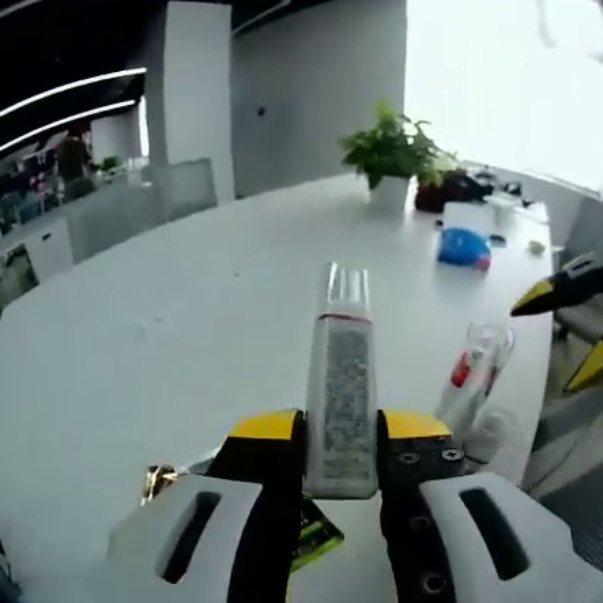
**Question:** Cropping in from just one edge, from which edge, bottom or top, would the slim silver-white tube at 340,375 survive longer than the potted plant at 388,149?
**Answer:** top

**Question:** A time-of-flight sensor at the camera times light round trips. Which gives the longer round trip: the slim silver-white tube at 340,375 or the potted plant at 388,149?
**Answer:** the potted plant

